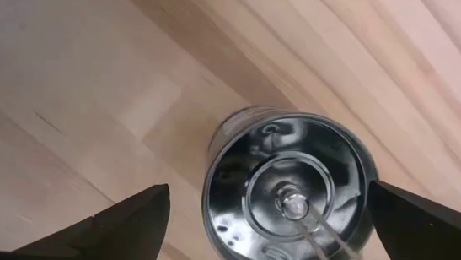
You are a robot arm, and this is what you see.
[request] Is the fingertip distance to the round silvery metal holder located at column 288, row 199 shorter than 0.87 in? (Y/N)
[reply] Y
